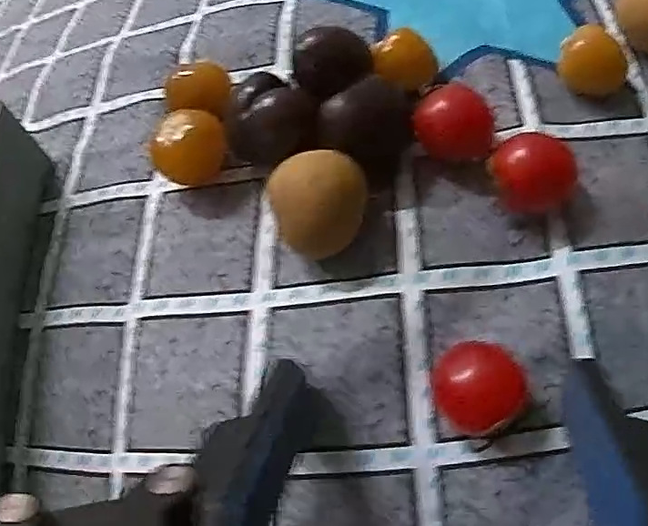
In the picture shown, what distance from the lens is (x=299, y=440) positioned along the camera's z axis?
116mm

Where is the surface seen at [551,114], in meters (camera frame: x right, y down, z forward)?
(0.066, -0.044, 0.151)

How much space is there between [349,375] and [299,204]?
0.042m

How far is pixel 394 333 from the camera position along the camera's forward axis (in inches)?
5.22

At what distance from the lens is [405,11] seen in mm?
186

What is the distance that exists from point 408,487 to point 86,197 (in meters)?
0.136

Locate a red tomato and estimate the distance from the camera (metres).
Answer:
[480,388], 0.108 metres

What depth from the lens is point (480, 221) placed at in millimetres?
141

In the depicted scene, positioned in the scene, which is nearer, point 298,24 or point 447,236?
point 447,236

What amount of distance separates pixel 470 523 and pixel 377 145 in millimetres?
96

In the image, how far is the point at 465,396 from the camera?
10.9 cm

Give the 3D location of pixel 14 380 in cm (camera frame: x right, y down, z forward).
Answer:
(-9.4, 3.5, 14.7)

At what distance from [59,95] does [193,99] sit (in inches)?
3.36

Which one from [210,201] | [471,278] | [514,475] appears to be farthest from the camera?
[210,201]

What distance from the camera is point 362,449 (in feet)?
0.401

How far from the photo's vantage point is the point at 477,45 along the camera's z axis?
0.170 metres

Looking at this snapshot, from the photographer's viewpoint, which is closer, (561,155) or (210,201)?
(561,155)

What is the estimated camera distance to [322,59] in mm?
153
